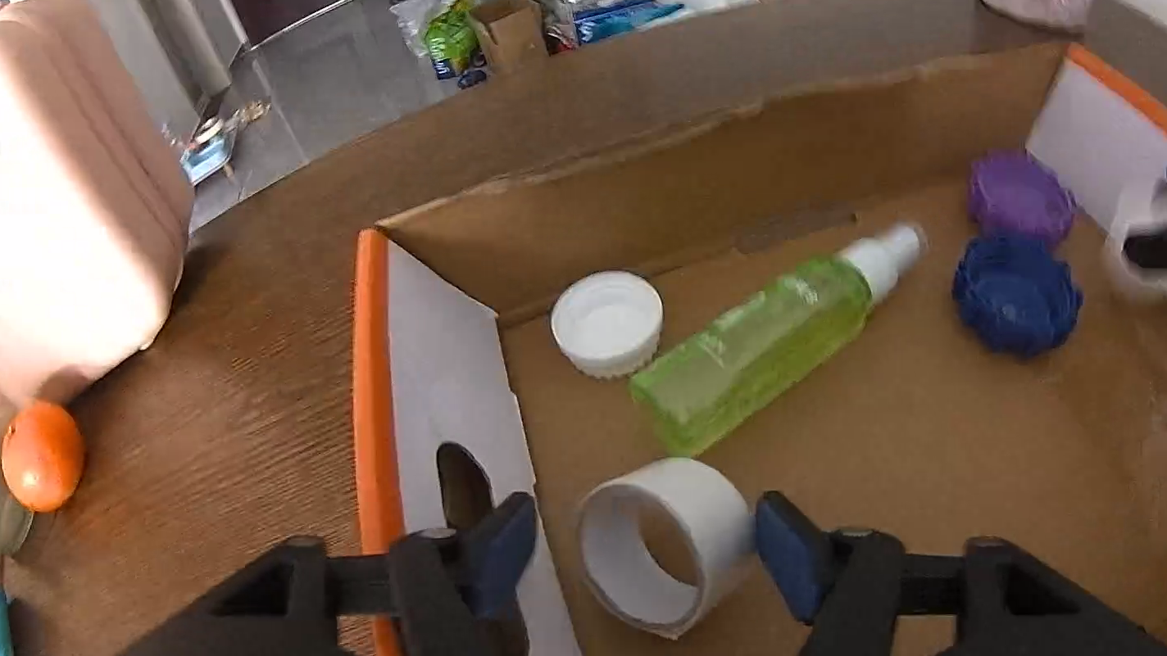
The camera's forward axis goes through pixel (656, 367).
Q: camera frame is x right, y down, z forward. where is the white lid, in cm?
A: (-1.5, -1.1, 21.9)
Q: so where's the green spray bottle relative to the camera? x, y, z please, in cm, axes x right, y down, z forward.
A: (3.4, -0.4, 18.8)
